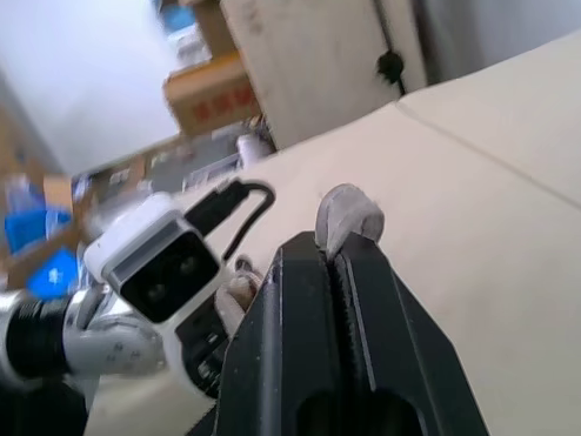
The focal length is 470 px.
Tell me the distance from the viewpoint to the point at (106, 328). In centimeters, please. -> 31 cm
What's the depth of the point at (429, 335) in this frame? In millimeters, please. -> 66 mm
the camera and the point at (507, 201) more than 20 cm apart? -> Yes
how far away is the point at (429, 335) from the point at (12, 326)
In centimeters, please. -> 34 cm
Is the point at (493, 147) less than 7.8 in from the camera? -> No
